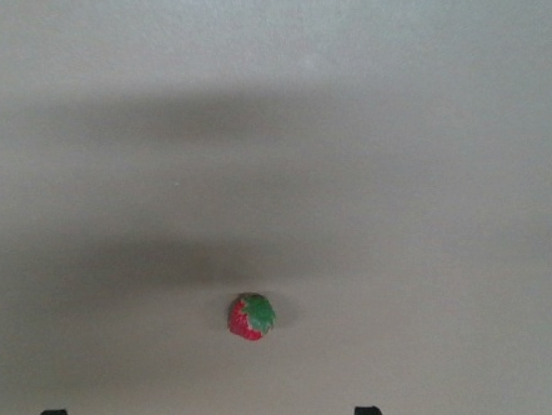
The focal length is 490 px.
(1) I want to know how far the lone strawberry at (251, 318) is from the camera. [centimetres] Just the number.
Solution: 34.6
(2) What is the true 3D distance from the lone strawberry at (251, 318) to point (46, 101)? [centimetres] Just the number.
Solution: 20.2
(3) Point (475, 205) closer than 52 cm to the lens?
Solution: yes
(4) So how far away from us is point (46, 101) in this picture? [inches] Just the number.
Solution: 12.2
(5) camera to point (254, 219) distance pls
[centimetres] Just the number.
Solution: 34.6
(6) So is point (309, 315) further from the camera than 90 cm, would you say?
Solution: no
